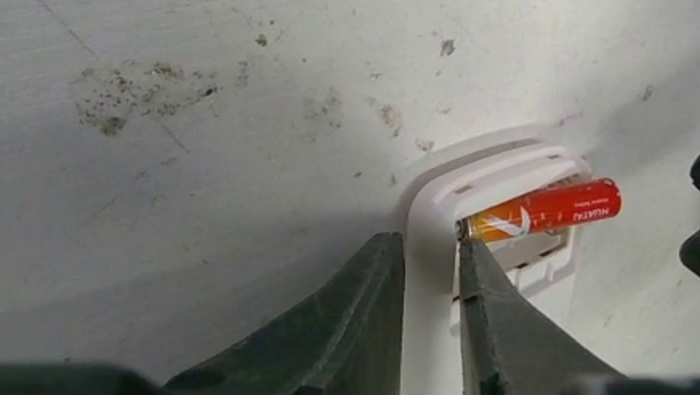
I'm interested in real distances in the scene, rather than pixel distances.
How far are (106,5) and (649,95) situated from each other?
168 millimetres

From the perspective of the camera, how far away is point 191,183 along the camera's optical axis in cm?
12.4

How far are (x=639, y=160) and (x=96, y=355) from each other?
17.3 cm

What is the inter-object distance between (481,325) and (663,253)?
19.7cm

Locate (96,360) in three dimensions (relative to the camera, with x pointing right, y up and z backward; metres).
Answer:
(-0.042, -0.027, -0.125)

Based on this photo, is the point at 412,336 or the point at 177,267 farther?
the point at 412,336

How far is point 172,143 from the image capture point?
11.9 cm

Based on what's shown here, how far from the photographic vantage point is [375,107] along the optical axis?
0.143 metres

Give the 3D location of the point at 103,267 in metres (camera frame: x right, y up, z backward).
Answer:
(-0.039, -0.011, -0.120)

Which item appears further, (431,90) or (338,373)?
(431,90)

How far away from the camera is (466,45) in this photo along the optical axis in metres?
0.152

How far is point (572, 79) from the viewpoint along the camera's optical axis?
0.593 feet

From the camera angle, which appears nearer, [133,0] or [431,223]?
[133,0]

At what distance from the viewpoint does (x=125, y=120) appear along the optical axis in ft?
0.371

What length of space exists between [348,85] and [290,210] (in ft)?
0.088

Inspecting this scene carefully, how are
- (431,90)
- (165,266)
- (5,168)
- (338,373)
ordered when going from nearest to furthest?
(338,373), (5,168), (165,266), (431,90)

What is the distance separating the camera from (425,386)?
0.173 m

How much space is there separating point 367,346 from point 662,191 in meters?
0.185

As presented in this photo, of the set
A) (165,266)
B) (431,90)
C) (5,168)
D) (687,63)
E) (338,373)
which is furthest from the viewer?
(687,63)

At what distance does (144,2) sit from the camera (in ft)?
0.354

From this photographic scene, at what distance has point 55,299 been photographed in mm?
117

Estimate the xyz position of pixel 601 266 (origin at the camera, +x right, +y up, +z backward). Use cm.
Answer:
(8.6, -2.4, -22.9)

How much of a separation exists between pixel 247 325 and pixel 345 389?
69mm
